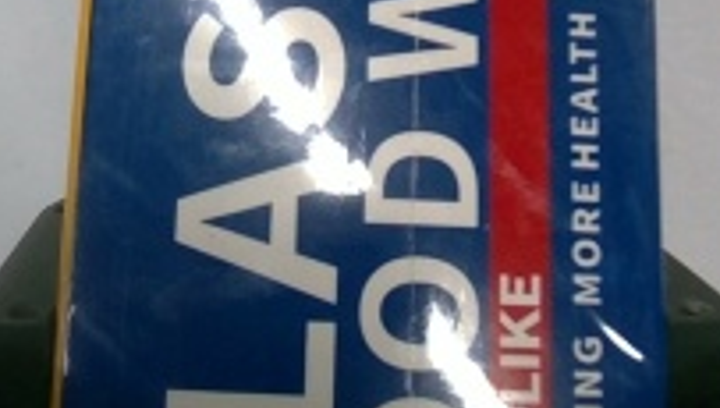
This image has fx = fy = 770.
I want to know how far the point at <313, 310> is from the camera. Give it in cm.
That's 7.2 centimeters.

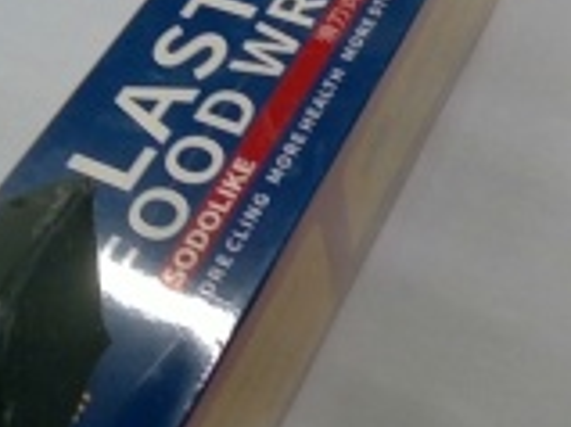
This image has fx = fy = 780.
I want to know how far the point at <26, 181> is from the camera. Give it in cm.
That's 13.4 centimeters.

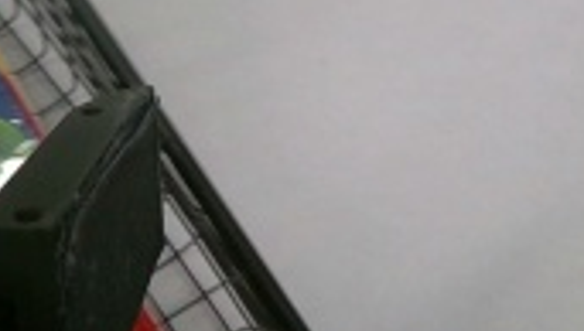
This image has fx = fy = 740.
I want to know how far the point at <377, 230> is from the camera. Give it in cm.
That's 21.5 centimeters.

